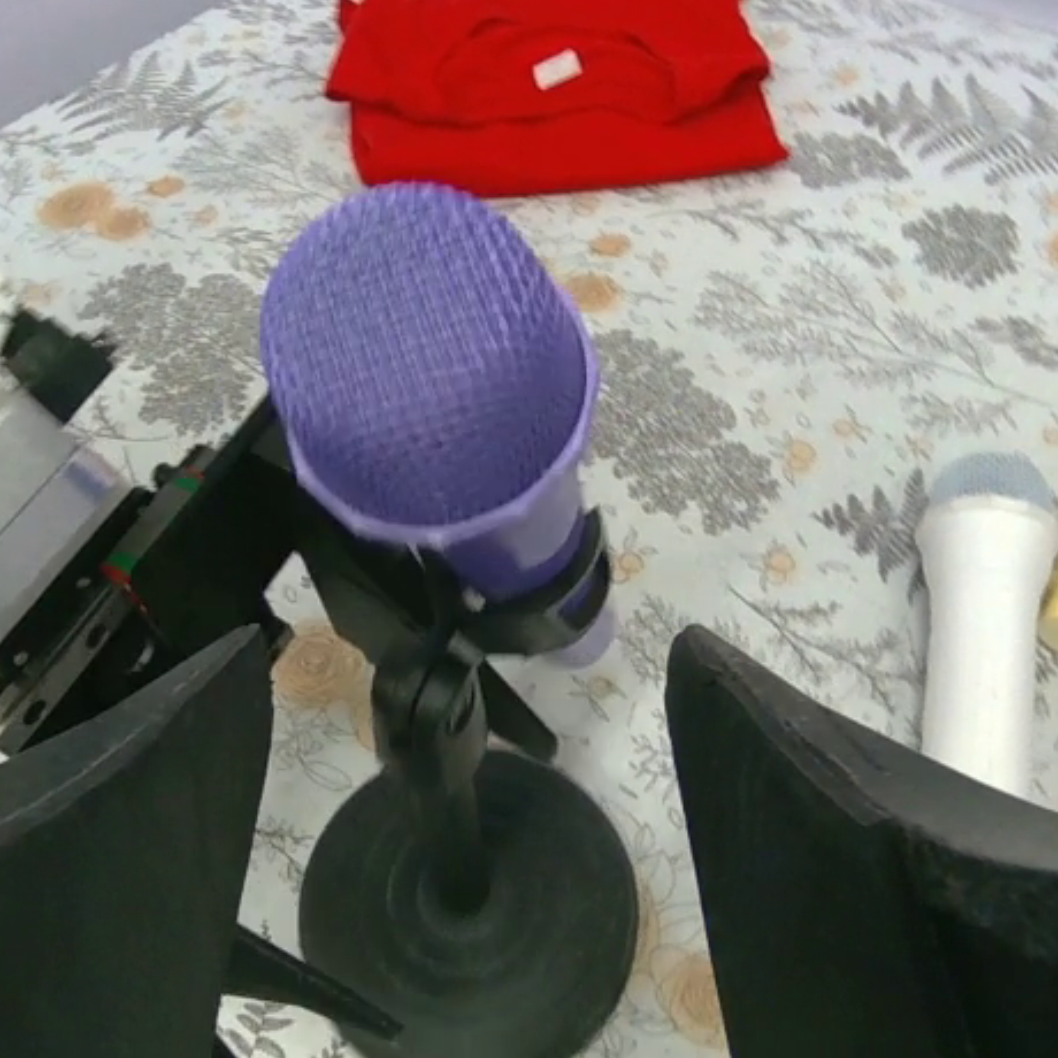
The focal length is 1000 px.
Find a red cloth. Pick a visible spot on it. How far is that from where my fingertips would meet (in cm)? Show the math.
Where the fingertips would meet: pixel (466, 649), depth ≈ 14.9 cm
Red cloth: pixel (654, 118), depth ≈ 56.6 cm
Forward = object depth - fingertip depth = 56.6 - 14.9 = 41.7 cm
Right of the fingertips ≈ 10.5 cm
Down from the fingertips ≈ -25.1 cm
Total distance = √(forward² + right² + down²) = √(41.7² + 10.5² + (-25.1)²) = 49.8 cm
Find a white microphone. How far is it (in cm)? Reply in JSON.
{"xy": [987, 532], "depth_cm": 35.5}
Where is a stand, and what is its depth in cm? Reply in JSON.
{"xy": [465, 893], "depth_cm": 31.4}
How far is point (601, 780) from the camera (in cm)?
36.0
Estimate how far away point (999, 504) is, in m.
0.355
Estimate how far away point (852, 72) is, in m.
0.600
